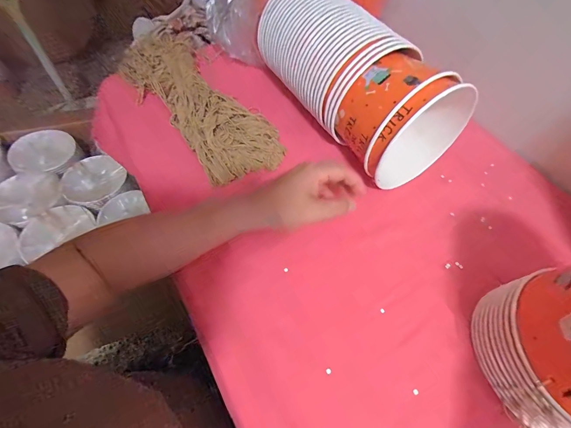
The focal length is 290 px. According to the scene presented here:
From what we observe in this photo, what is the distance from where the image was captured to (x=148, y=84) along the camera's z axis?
0.51 metres

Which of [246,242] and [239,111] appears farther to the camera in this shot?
[239,111]

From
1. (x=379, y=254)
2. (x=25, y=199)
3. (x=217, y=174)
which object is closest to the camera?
(x=379, y=254)

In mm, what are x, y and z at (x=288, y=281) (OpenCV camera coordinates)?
(3, 83, 359)

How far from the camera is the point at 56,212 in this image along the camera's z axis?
2.479ft

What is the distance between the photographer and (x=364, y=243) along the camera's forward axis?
39.3cm

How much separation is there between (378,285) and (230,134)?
0.989 feet

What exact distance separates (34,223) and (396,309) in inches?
33.84

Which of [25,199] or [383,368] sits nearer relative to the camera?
[383,368]

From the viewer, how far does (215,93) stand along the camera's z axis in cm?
48.5

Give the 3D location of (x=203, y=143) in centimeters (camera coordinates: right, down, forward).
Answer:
(-12.1, -10.4, 43.0)

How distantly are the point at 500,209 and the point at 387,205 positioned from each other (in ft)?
0.60

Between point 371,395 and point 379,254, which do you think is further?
point 379,254

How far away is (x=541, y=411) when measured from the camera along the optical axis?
0.893 ft

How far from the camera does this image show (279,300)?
1.162ft

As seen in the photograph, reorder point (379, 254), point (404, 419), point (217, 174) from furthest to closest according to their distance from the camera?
point (217, 174), point (379, 254), point (404, 419)

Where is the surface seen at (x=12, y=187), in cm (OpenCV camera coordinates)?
(-75.6, -7.4, 80.8)

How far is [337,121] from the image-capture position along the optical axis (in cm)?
42.9

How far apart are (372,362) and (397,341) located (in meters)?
0.04

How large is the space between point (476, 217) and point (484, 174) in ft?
0.33

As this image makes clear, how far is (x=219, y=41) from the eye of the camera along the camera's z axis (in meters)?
0.57

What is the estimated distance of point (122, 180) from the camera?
77.6cm

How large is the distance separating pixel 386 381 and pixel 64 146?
1232 mm
